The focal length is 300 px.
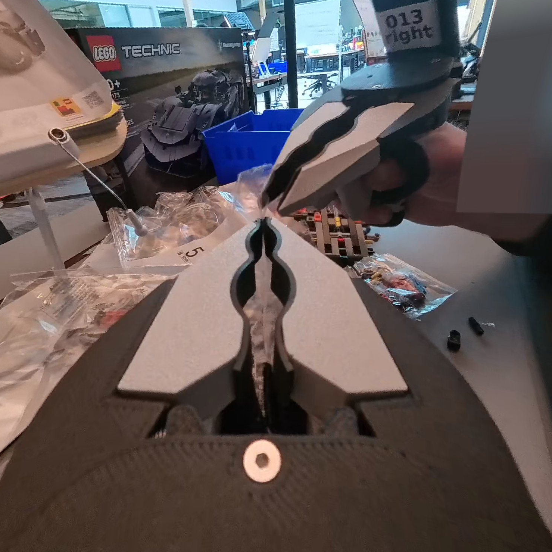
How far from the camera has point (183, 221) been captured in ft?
1.33

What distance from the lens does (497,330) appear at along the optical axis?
265mm

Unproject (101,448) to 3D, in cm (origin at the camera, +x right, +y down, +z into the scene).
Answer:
(-3.2, 3.1, 5.6)

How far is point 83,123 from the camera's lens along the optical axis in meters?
0.23

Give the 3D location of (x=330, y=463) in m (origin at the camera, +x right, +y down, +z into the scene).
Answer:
(0.009, 0.030, 0.052)

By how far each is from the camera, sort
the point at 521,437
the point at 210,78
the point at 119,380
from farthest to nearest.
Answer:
1. the point at 210,78
2. the point at 521,437
3. the point at 119,380

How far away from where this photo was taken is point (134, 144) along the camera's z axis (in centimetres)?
44.2

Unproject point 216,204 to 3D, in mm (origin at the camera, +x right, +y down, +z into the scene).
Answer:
(-79, -96, 385)

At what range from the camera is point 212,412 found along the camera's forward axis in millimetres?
75

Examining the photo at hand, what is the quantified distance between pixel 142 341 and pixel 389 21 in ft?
0.81

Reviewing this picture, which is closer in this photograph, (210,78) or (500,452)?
(500,452)

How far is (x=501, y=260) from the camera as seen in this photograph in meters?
0.34

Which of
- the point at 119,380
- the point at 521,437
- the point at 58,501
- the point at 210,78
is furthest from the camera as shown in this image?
the point at 210,78

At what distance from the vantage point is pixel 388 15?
7.43 inches

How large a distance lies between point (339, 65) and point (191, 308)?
5931mm

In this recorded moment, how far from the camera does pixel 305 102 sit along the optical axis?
15.258ft

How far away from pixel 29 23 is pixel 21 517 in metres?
0.34

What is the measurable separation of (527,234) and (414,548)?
30.1 centimetres

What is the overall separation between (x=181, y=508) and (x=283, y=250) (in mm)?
77

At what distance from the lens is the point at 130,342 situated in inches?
2.94

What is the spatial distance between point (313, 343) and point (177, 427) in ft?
0.12

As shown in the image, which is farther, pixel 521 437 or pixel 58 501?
pixel 521 437

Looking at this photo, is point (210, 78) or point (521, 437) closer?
point (521, 437)
